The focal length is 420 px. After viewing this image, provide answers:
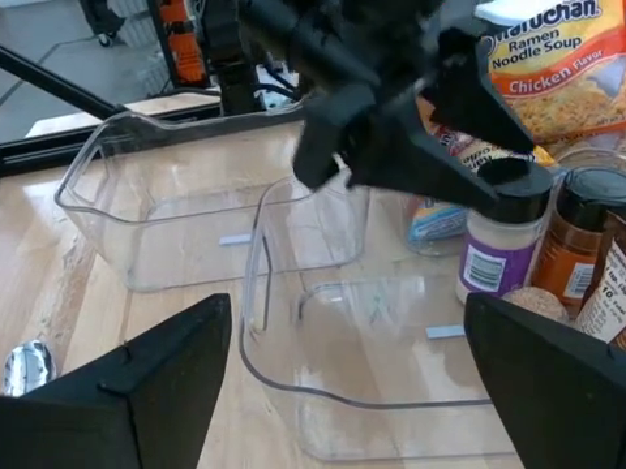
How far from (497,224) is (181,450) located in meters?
0.240

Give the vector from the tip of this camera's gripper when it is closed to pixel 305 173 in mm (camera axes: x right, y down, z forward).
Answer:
(-13, -51, 112)

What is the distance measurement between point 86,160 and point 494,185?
342 millimetres

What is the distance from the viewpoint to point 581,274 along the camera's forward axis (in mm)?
279

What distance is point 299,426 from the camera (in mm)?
278

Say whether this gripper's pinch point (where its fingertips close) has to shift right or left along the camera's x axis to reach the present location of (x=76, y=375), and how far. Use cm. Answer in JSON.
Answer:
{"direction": "left", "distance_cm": 4.5}

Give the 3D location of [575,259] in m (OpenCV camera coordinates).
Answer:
(0.171, 0.017, 0.275)

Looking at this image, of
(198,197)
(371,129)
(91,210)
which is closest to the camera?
(371,129)

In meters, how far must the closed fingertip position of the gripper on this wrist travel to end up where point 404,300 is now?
0.251

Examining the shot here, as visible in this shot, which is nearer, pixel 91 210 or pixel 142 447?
pixel 142 447

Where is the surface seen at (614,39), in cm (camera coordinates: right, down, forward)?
(24.0, -15.5, 33.7)

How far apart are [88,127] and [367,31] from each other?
0.526m

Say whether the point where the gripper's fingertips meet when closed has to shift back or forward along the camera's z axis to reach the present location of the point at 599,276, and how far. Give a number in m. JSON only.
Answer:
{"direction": "forward", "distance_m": 0.117}

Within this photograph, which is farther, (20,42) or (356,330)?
(20,42)

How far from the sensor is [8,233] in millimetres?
475

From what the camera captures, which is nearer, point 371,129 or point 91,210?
point 371,129

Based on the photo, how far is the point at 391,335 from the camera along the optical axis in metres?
0.324

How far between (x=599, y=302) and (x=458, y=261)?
6.15 inches

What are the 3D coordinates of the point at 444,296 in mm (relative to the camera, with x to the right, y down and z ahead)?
(107, 51, 347)

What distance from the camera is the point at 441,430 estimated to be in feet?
0.877

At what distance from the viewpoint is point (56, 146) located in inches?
23.52

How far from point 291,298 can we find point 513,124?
0.699 ft

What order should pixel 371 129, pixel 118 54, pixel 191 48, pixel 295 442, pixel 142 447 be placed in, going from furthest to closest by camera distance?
pixel 118 54
pixel 191 48
pixel 295 442
pixel 371 129
pixel 142 447

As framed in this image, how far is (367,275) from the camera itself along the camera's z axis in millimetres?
373

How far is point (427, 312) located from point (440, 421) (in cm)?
8.9

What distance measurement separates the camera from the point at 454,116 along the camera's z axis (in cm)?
29.2

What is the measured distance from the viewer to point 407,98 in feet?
0.770
